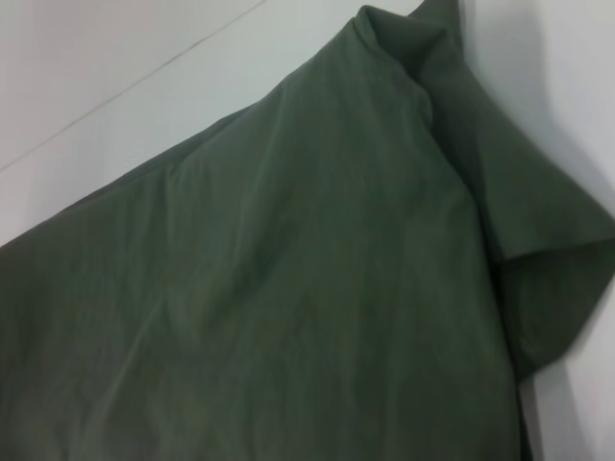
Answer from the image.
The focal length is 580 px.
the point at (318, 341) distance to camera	10 in
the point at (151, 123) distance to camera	18 in
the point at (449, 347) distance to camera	9 in
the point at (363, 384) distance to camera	10 in
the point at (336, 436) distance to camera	10 in
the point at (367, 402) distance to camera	9 in
